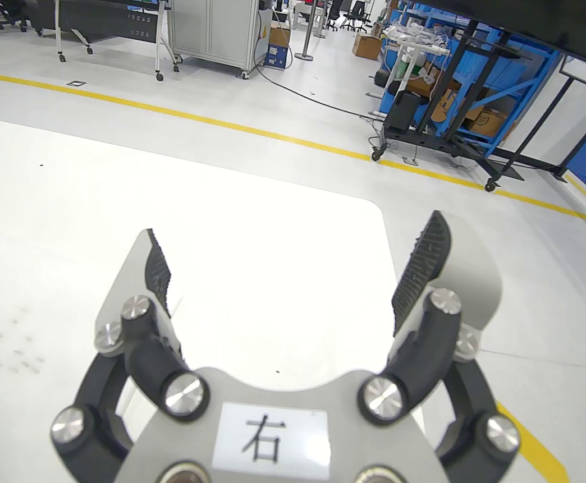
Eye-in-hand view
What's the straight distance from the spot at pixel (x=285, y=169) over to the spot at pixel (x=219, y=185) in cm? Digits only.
147.9

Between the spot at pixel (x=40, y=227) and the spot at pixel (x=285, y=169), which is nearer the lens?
spot at pixel (x=40, y=227)

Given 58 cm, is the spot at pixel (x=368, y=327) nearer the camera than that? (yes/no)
yes

